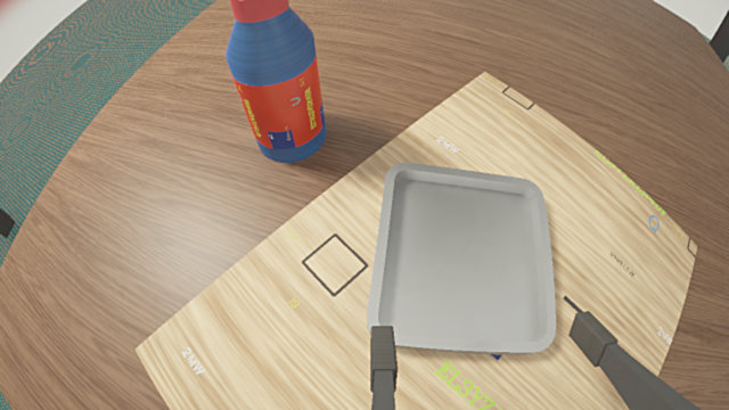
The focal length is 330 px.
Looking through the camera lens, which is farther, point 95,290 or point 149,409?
point 95,290

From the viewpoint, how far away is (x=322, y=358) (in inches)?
6.34

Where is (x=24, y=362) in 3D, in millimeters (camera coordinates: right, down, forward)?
(-264, 123, 138)

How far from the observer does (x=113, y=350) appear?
0.15 m

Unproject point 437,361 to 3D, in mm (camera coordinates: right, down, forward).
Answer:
(39, 83, 159)

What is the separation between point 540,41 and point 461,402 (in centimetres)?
37.0

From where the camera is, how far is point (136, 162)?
22.9cm

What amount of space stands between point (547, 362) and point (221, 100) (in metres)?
0.31

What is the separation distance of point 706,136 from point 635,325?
0.32m

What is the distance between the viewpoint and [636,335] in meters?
0.16

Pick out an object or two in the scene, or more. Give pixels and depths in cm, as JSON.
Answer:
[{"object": "tray", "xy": [463, 262], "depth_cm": 18.4}, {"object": "bottle", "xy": [277, 79], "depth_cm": 16.3}]

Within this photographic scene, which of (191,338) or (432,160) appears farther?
(432,160)

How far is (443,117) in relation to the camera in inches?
9.66

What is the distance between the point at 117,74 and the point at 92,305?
2.09 meters

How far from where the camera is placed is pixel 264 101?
175 mm

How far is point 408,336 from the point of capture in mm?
154

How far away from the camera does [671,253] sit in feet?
0.60

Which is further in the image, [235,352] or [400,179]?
[400,179]
